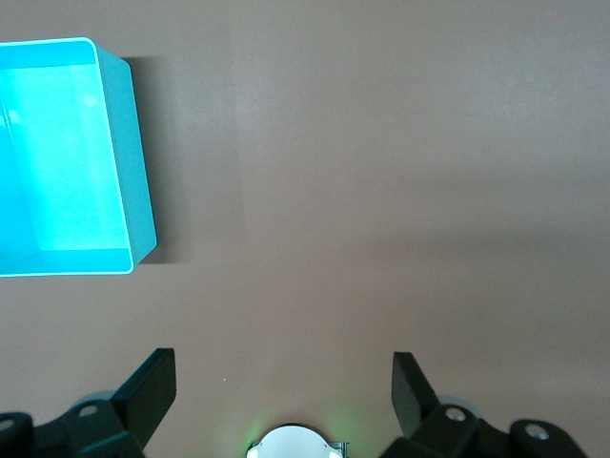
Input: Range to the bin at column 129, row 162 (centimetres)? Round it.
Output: Its depth is about 55 cm.
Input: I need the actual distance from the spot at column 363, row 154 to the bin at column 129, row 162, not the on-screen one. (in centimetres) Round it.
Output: I get 36 cm.
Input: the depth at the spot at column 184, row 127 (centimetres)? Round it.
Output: Its depth is about 59 cm.
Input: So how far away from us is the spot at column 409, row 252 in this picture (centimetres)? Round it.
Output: Looks like 62 cm.
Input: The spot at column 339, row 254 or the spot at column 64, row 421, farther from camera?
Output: Farther: the spot at column 339, row 254
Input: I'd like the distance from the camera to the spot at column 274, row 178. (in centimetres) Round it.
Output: Its depth is about 60 cm.
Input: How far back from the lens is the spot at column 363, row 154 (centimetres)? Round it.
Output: That's 58 cm.
